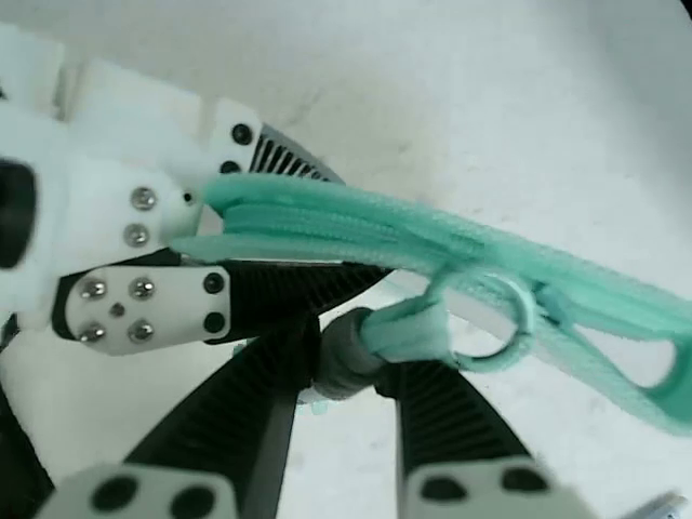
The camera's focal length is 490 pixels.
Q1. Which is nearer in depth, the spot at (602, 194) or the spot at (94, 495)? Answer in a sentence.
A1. The spot at (602, 194) and the spot at (94, 495) differ in depth, and the closer of them is the spot at (94, 495).

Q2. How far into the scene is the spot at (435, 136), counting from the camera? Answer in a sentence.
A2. Along the camera's viewing axis, the spot at (435, 136) is 316mm out.

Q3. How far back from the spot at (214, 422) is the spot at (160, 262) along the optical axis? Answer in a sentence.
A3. From the camera, the spot at (160, 262) is more distant than the spot at (214, 422) by 46mm.

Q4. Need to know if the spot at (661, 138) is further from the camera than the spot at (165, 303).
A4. Yep.

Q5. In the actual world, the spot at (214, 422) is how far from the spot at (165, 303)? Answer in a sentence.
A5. In the real scene, the spot at (214, 422) and the spot at (165, 303) are separated by 55mm, point to point.

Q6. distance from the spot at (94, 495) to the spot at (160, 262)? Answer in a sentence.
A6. The distance of the spot at (94, 495) from the spot at (160, 262) is about 78mm.

